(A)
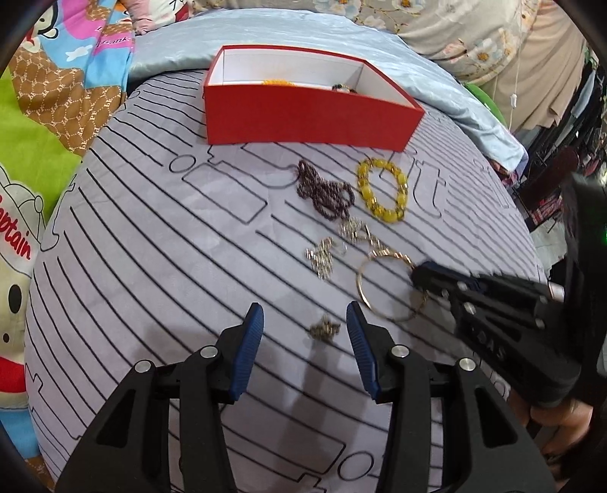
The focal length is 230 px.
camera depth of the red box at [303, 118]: 19.8 cm.
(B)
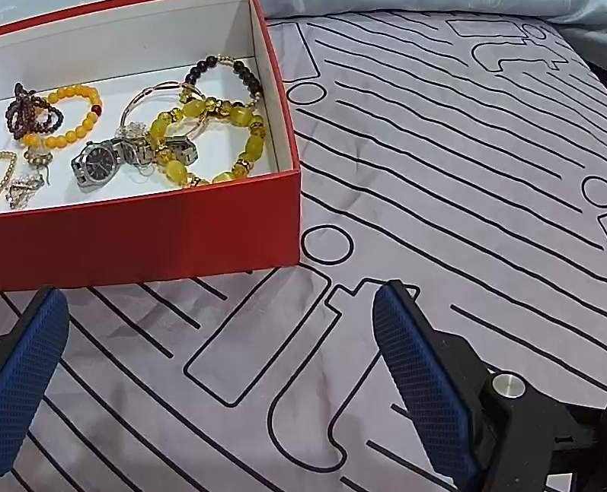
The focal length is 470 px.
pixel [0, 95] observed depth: 30.3 cm.
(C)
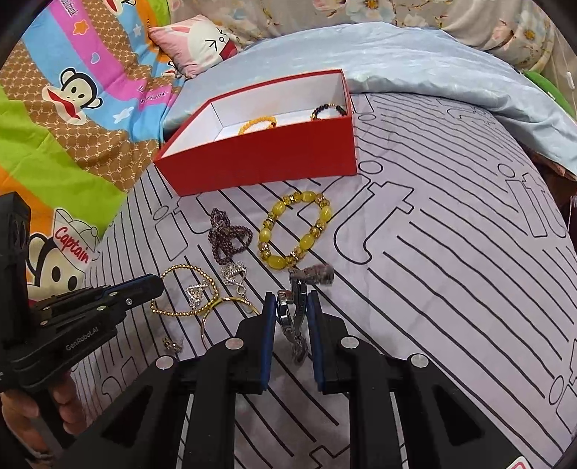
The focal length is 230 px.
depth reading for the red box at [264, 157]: 21.8 cm.
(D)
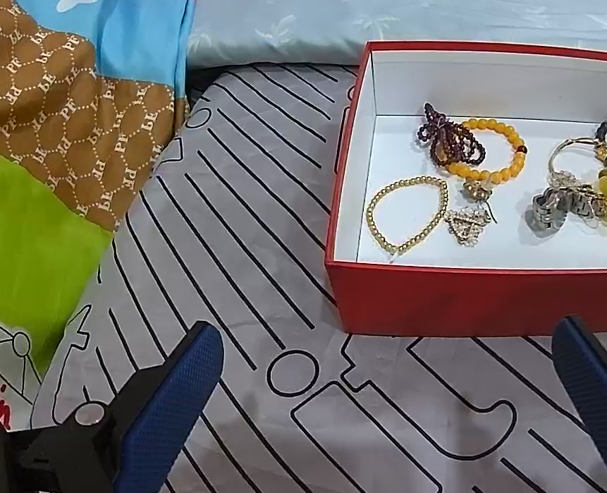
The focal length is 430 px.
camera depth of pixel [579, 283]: 15.0 cm.
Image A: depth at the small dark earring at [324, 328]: 14.0 cm.
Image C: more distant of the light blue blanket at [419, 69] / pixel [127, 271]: The light blue blanket at [419, 69].
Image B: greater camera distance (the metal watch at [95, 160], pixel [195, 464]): The metal watch at [95, 160].
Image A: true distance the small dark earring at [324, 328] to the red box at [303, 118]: 18.3 cm.
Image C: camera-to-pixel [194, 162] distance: 23.2 cm.
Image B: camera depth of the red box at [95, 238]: 18.7 cm.
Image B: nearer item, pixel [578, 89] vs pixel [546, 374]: Pixel [546, 374].
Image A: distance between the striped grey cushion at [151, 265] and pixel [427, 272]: 20.2 cm.
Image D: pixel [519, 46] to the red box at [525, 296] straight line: 18.8 cm.
